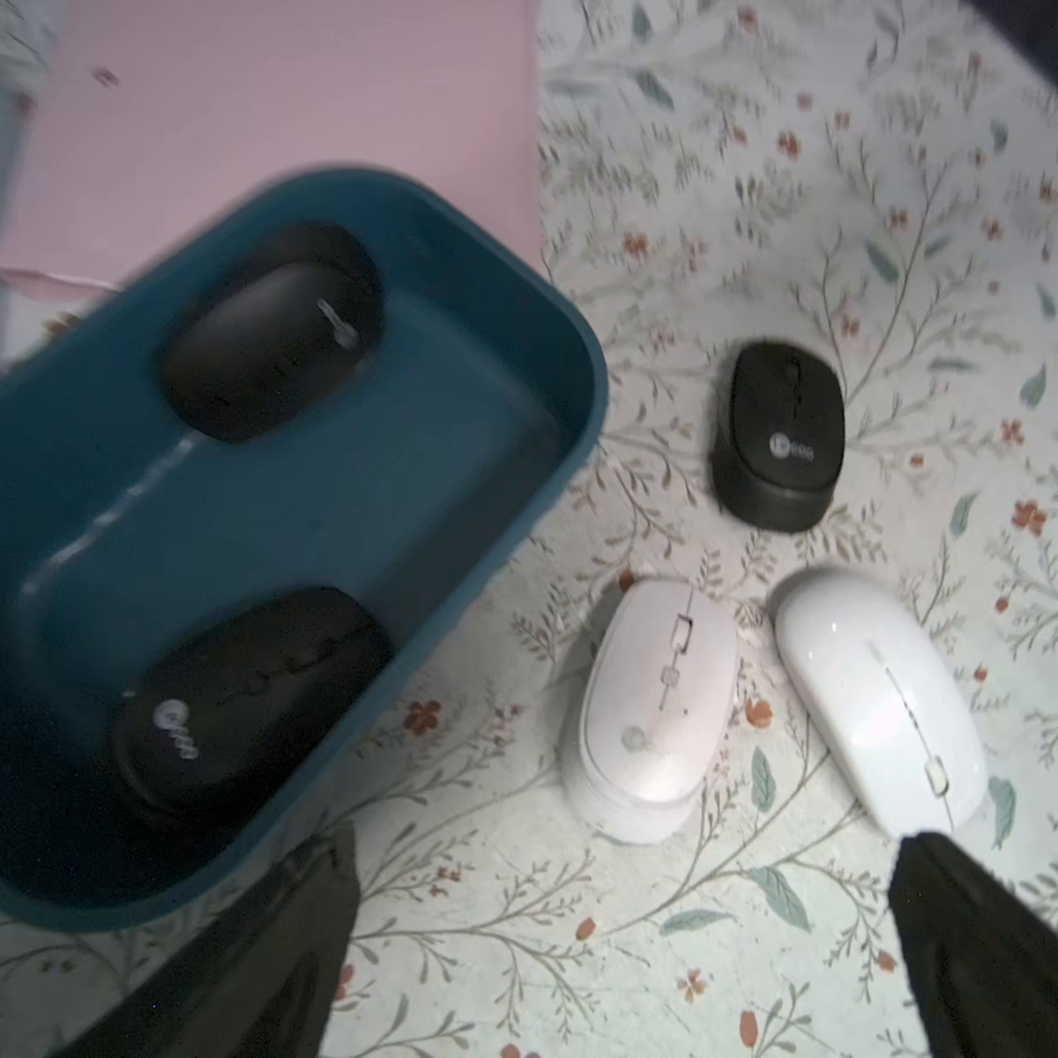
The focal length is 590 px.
Measured along its longest side, the black mouse located at (278, 336) is about 98 mm.
Measured across, the white mouse located at (866, 666) comes to 58 mm.
The white mouse located at (866, 666) has a depth from the camera of 241 mm.
